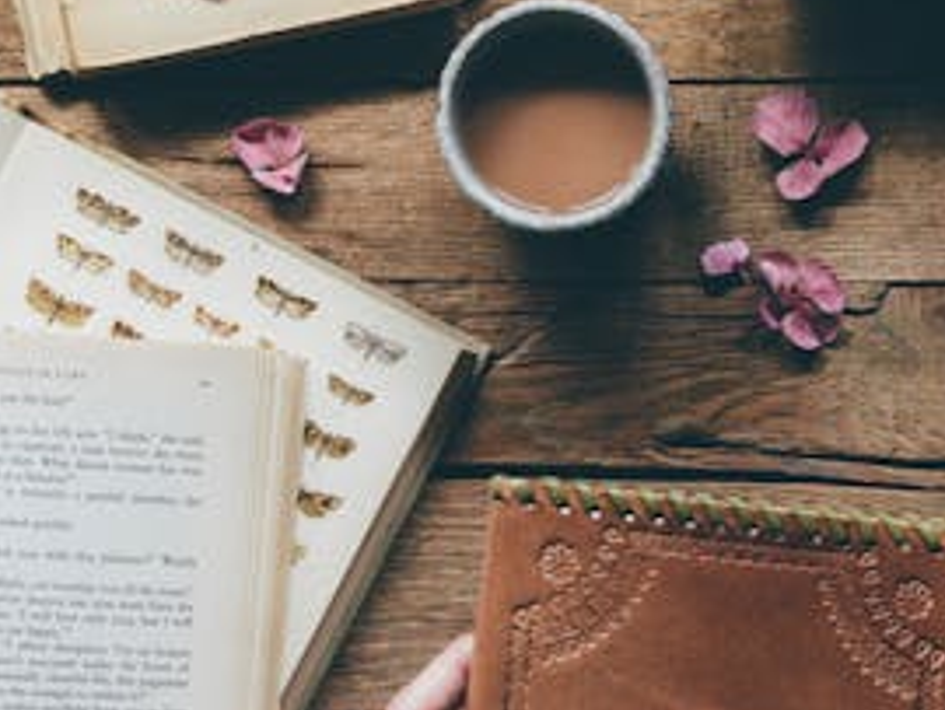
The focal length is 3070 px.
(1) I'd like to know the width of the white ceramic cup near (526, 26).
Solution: Looks like 6.6 cm.
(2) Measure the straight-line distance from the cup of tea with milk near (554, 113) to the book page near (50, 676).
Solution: Looks like 22.3 cm.
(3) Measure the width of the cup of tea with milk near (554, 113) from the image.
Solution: Around 6.6 cm across.
